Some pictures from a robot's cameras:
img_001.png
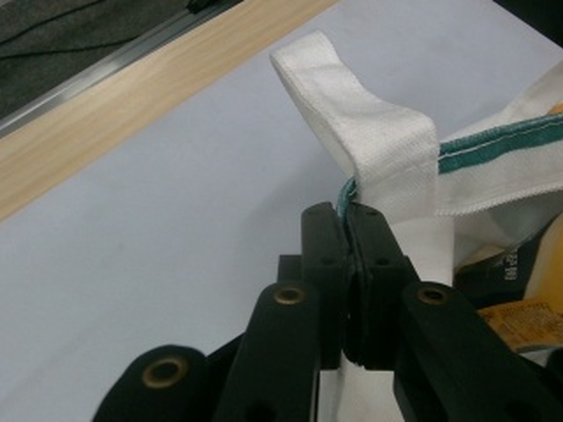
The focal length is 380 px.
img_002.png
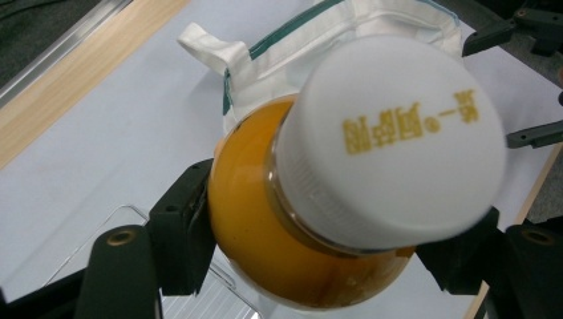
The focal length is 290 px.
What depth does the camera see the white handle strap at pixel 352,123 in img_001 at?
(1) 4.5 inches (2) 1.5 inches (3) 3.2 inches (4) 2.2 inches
1
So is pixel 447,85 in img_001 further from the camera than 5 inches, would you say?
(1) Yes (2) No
1
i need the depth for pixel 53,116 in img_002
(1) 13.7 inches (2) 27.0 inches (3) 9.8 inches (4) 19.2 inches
1
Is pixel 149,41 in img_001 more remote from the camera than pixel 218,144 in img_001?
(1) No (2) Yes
2
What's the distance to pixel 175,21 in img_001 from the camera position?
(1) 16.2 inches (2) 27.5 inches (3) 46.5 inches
3
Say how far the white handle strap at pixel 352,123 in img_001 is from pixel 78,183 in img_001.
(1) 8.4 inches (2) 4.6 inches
1
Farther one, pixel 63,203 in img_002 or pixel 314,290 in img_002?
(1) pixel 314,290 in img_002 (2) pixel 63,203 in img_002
2
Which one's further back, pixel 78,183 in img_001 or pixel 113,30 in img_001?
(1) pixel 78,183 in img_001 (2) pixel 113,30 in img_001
2
